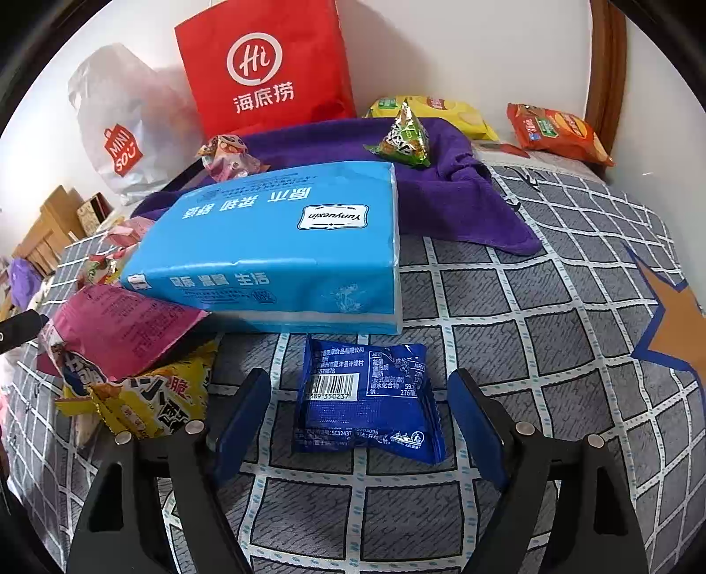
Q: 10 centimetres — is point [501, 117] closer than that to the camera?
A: No
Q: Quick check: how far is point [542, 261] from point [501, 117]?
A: My estimate is 38.9 centimetres.
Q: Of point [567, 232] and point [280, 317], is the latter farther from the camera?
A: No
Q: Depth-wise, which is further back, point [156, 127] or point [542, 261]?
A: I'd go with point [156, 127].
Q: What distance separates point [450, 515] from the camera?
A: Point [450, 515] sits about 7.4 centimetres away.
